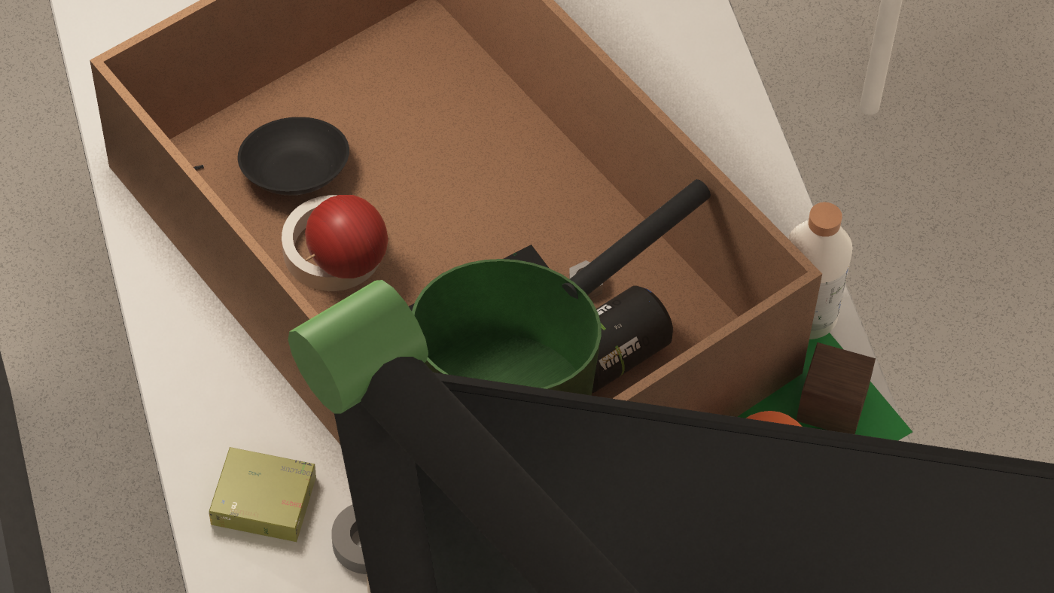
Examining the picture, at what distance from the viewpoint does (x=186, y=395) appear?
2539 mm

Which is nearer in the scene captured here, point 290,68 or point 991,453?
point 290,68

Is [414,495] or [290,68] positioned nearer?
[414,495]

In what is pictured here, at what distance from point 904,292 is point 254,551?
142.6cm

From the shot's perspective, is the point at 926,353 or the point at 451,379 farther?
the point at 926,353

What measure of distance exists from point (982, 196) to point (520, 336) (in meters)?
1.389

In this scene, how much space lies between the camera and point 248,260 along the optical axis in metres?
2.452

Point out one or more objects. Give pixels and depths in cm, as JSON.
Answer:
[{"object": "cube", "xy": [835, 389], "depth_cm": 249.1}, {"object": "bowl", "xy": [293, 155], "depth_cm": 268.9}]

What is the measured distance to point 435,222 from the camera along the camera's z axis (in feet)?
8.703

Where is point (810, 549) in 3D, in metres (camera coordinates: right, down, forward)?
(0.220, 0.197, 2.083)

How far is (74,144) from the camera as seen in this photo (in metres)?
3.741

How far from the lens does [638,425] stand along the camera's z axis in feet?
6.467

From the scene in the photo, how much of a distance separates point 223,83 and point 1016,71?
5.040 ft

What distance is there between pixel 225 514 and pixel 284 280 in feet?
0.729

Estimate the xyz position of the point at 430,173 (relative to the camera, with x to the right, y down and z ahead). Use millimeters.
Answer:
(-97, -123, 2686)

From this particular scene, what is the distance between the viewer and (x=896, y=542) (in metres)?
2.053

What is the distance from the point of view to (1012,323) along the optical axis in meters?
3.608

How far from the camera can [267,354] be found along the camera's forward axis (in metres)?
2.558
